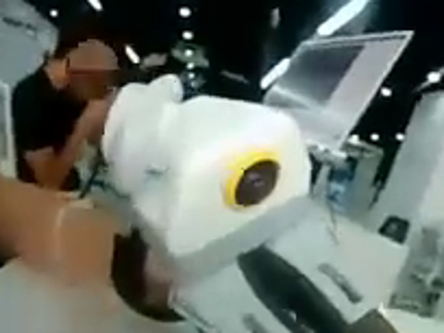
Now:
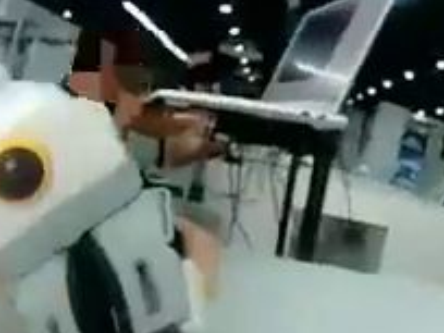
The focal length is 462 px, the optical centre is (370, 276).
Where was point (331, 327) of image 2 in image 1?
out of view
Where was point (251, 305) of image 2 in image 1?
hidden
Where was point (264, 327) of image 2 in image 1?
out of view
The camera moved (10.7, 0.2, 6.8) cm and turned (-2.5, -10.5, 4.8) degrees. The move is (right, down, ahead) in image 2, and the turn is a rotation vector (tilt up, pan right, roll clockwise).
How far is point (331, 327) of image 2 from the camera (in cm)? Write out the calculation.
Match in image 1: out of view, so can't triangulate
Estimated depth ~ 36.1 cm
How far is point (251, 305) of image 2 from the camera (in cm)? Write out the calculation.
Match in image 1: hidden, so can't triangulate
Estimated depth ~ 36.2 cm
